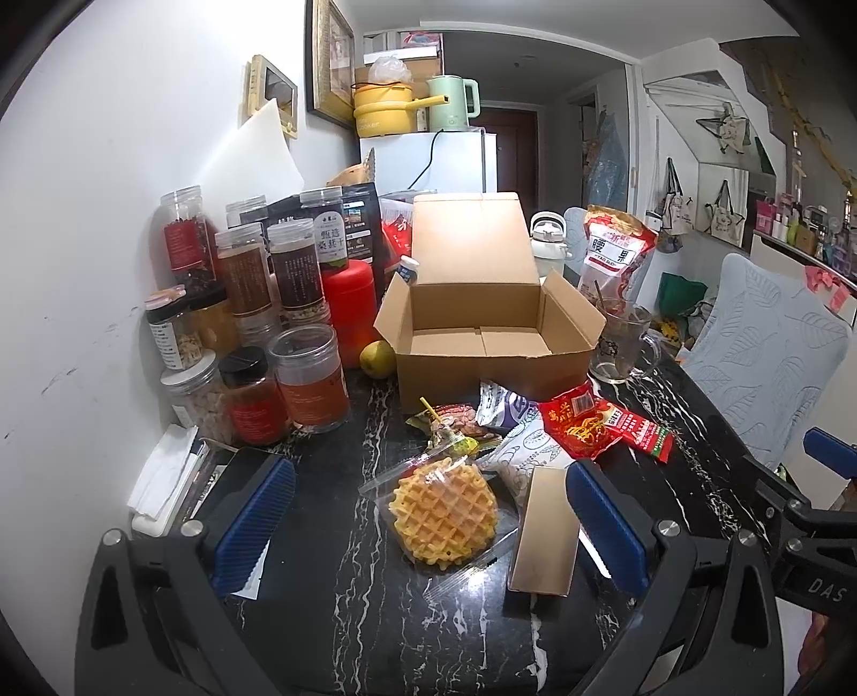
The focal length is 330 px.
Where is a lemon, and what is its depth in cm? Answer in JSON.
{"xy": [378, 360], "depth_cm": 44.7}
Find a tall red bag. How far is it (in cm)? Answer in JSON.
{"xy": [616, 257], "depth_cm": 50.6}
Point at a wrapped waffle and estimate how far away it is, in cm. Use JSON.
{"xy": [442, 512], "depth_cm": 24.4}
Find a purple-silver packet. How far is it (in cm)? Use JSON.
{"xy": [501, 410], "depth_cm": 32.7}
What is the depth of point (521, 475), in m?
0.271
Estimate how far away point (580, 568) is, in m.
0.217
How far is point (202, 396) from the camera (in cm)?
31.7
